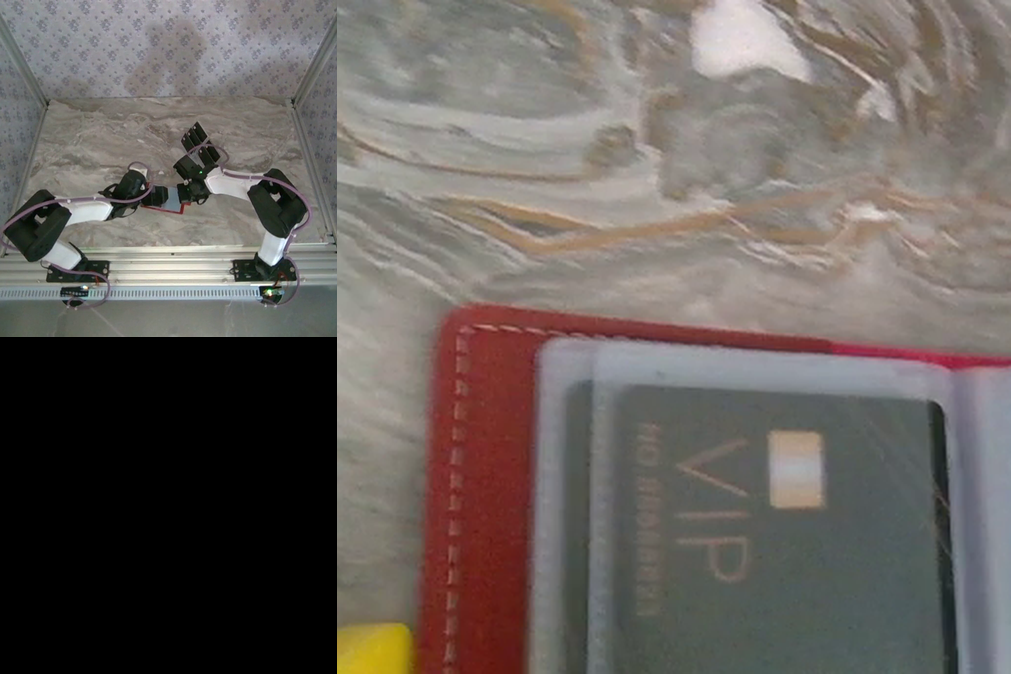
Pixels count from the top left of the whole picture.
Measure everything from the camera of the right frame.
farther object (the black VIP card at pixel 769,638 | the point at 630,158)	point at 630,158
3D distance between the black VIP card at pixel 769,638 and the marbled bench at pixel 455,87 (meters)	0.09
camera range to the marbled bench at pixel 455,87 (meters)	0.12
